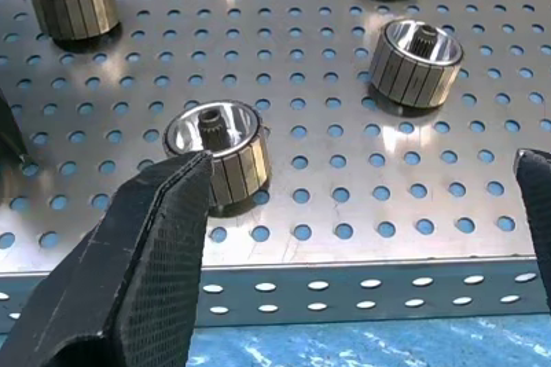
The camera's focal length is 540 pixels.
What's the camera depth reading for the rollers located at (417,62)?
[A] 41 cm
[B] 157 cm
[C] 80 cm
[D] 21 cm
[D] 21 cm
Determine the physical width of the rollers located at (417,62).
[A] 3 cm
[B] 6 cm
[A] 3 cm
